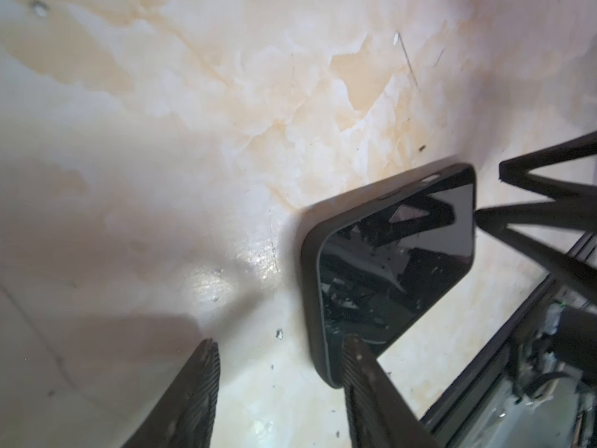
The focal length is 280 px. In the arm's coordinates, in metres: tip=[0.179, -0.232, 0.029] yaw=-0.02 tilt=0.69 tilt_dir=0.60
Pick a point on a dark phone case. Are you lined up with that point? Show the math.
Dark phone case: at (311, 296)
Going straight down, the gripper lands at: (247, 331)
Offset right in the image ≈ 0.027 m
Offset up in the image ≈ 0.010 m
Image right, in the arm's axes = (cos(yaw), sin(yaw)) = (cos(-0.02), sin(-0.02)) = (1.000, -0.020)
Image up, in the arm's axes = (-sin(yaw), cos(yaw)) = (0.020, 1.000)
Move = offset right · image right + offset up · image up = 0.027 · (1.000, -0.020) + 0.010 · (0.020, 1.000) = (0.027, 0.009) m
Goal = tip + move = (0.179, -0.232) + (0.027, 0.009) = (0.206, -0.223) m
Distance to move = √(0.027² + 0.009²) = 0.028 m
Lined up (within 0.02 m)? 0.028 ≥ 0.02, so no
